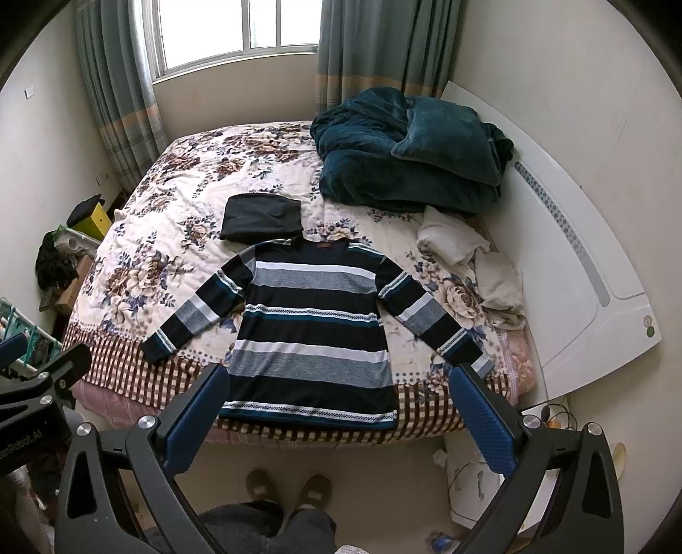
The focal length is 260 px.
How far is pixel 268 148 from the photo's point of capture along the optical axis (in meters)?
1.158

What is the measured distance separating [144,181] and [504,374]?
183.4 centimetres

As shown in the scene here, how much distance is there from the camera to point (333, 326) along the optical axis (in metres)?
0.645

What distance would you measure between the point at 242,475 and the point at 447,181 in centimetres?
132.1

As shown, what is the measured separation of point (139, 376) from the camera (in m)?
0.512

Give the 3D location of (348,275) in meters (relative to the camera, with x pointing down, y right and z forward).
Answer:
(-0.037, 0.025, 0.729)

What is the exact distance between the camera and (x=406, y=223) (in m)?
0.907

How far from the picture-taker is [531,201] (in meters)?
0.678

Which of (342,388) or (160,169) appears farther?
(160,169)

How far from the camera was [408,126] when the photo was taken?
0.812 m

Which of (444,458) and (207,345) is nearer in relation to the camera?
(207,345)

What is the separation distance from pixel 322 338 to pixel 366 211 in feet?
1.731

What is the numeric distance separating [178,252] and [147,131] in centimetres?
136.8

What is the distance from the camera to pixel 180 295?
0.671 meters

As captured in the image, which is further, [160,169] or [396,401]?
[160,169]

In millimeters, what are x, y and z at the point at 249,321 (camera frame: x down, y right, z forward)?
(80, -227, 623)

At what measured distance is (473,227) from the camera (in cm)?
93.6
